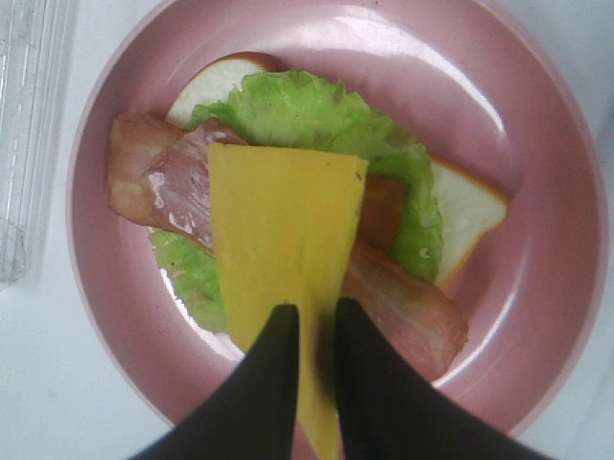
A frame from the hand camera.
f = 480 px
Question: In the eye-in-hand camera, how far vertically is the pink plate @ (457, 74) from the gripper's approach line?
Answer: Up: 2 inches

